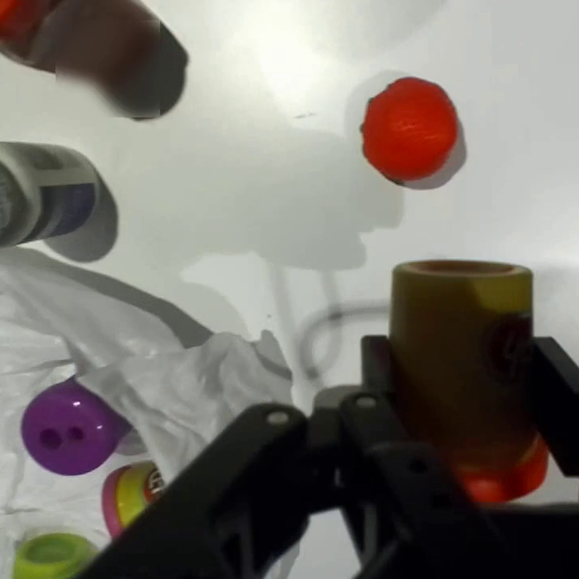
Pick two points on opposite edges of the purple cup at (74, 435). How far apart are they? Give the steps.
True size ≈ 4.5 cm
Endpoints: (33, 399), (105, 461)
Apparent size = √((105 - 33)² + (461 - 399)²) = 95 px
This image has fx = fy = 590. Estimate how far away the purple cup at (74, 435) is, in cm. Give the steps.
Distance = focal length × true size / apparent size = 590 × 4.5 / 95 = 27.9 cm
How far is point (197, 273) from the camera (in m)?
0.322
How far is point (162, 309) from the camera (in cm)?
32.9
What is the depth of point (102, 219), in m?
0.319
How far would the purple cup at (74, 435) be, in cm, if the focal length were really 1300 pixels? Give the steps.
Distance = focal length × true size / apparent size = 1300 × 4.5 / 95 = 61.6 cm
